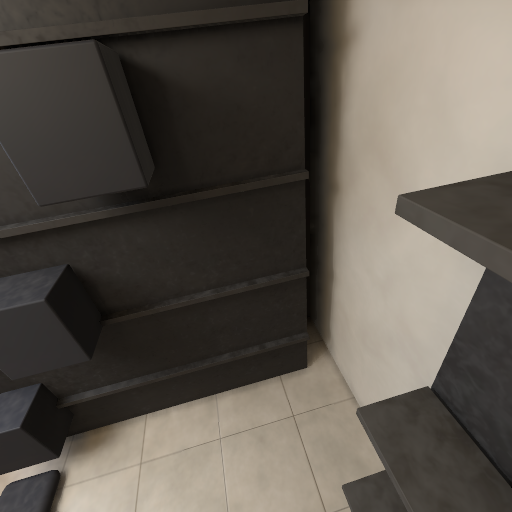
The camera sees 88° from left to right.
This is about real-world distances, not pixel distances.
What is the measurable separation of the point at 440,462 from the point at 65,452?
1.99m

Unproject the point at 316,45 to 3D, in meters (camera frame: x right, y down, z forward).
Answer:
(0.267, -0.928, 1.163)

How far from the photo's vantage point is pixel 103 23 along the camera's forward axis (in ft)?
2.29

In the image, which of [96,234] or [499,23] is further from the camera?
[96,234]

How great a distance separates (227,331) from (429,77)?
1.33 metres

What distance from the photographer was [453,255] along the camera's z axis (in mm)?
714

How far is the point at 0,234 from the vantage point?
912 millimetres

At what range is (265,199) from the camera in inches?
43.64

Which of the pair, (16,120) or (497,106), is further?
(16,120)

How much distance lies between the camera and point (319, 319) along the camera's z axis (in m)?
1.99

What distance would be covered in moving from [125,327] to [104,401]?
2.014 feet

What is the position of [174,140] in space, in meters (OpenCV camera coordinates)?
(-0.283, -0.401, 0.916)

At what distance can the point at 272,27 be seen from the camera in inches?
32.06

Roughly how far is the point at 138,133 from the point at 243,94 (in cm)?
37.0

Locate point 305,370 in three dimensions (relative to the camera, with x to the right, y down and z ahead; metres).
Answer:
(0.343, 0.793, 1.828)

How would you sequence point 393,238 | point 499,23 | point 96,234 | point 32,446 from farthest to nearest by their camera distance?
point 32,446
point 96,234
point 393,238
point 499,23

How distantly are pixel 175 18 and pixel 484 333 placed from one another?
1033mm

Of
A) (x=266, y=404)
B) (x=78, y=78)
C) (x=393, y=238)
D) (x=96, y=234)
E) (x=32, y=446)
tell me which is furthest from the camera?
(x=266, y=404)

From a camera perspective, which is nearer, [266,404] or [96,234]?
[96,234]

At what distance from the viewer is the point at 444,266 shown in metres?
0.75

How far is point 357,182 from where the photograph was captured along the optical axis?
3.566 feet

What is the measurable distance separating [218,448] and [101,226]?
1.35 m

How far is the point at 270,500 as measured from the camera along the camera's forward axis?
1289 millimetres
